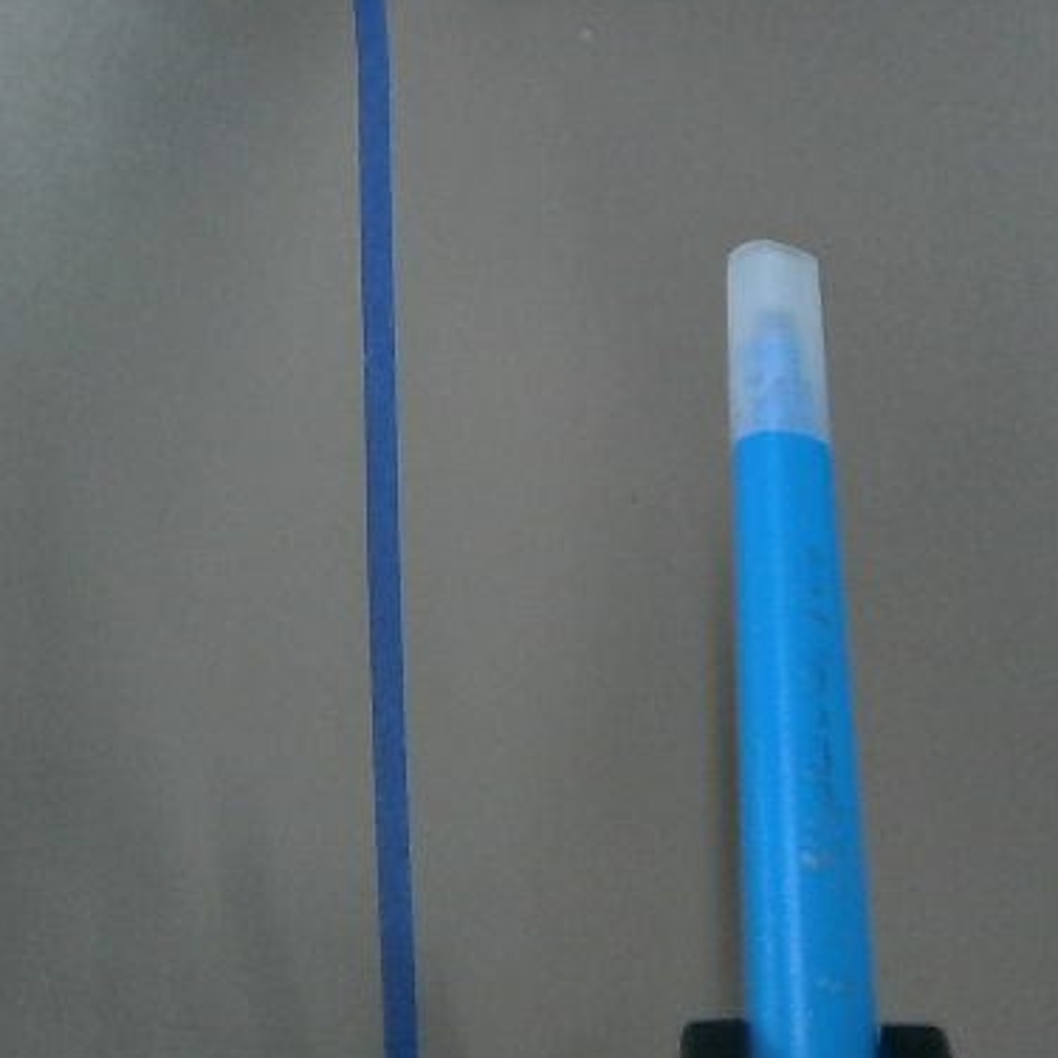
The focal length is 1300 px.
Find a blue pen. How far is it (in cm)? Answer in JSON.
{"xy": [808, 980], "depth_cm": 14.0}
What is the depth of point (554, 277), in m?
0.352
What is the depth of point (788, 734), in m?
0.156
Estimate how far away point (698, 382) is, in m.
0.338
